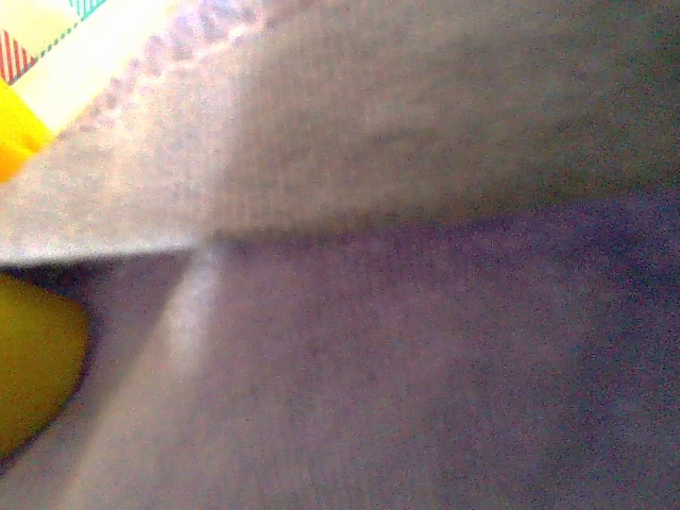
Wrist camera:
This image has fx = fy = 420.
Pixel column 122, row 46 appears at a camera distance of 46.4 cm.
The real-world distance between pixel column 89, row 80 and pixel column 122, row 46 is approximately 5.5 cm.
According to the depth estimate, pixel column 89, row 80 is 44.8 cm from the camera.
